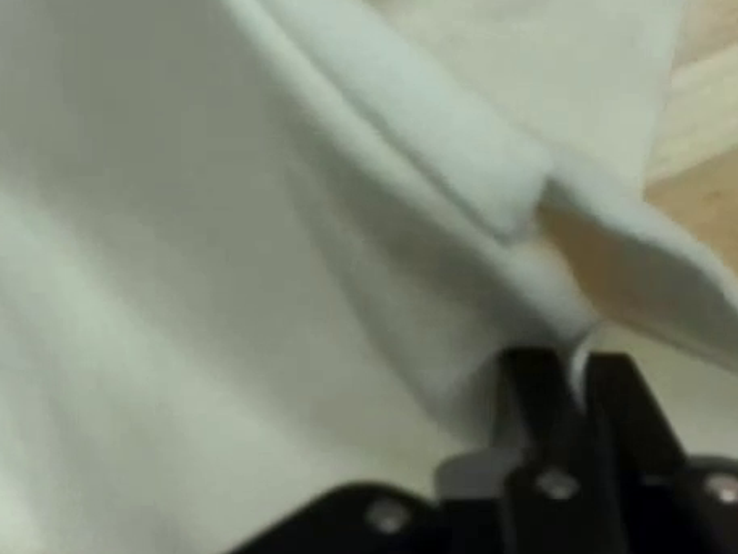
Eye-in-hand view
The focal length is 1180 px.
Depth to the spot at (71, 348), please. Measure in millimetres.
Roughly 269 mm.
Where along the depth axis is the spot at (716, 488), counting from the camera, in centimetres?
12.6 cm or so.
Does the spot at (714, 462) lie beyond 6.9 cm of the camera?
yes
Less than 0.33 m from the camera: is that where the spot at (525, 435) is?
yes
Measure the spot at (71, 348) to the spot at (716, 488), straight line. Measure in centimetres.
17.8 cm
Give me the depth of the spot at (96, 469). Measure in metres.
It's 0.276 m away.
